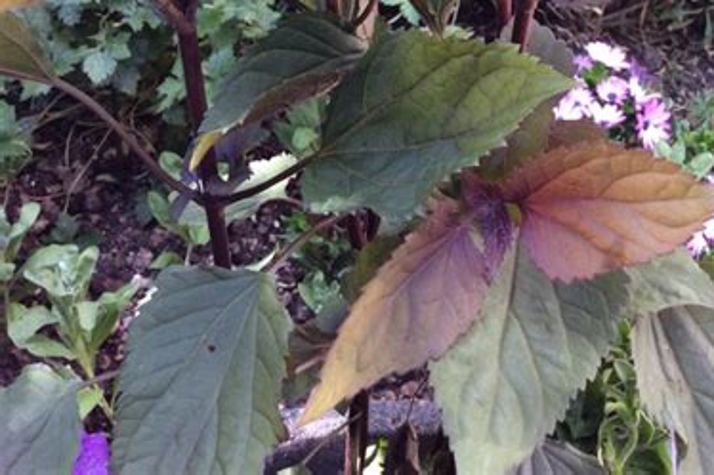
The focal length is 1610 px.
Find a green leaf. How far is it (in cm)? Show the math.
Position in the image: (419, 119)
Edges: (302, 189), (531, 58)
Size in pixels = √((531 − 302)² + (189 − 58)²) = 264 px
Actual size ≈ 11.1 cm
Depth = focal length × actual size ÷ size in pixels = 1610 × 11.1 ÷ 264 = 67.7 cm
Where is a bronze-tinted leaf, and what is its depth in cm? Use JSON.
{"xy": [606, 208], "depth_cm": 67.6}
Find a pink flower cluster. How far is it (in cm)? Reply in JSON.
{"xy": [640, 123], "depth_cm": 126.9}
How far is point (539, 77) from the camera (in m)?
0.65
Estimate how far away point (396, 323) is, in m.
0.66
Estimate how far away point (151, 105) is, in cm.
156.0
